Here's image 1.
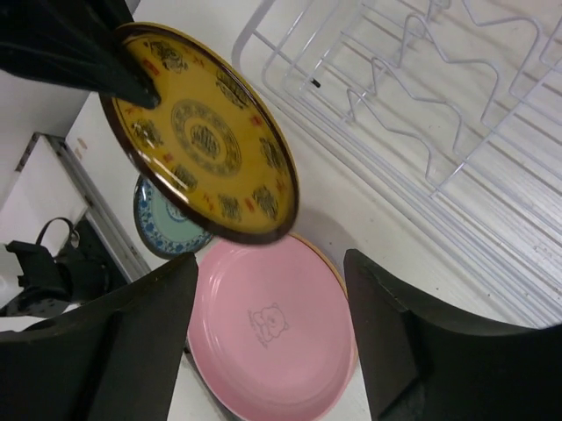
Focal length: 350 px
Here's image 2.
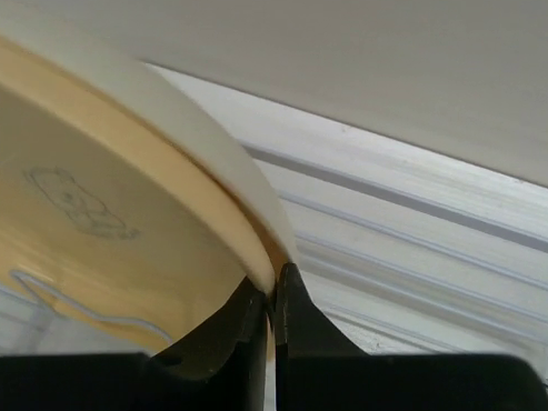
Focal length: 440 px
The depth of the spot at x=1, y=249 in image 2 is 191 millimeters.
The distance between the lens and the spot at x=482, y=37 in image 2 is 217 millimeters.
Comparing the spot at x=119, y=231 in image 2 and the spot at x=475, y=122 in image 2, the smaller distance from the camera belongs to the spot at x=119, y=231 in image 2.
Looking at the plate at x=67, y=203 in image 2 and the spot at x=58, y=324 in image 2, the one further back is the spot at x=58, y=324 in image 2.
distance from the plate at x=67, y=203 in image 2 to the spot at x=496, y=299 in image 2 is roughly 254 millimeters
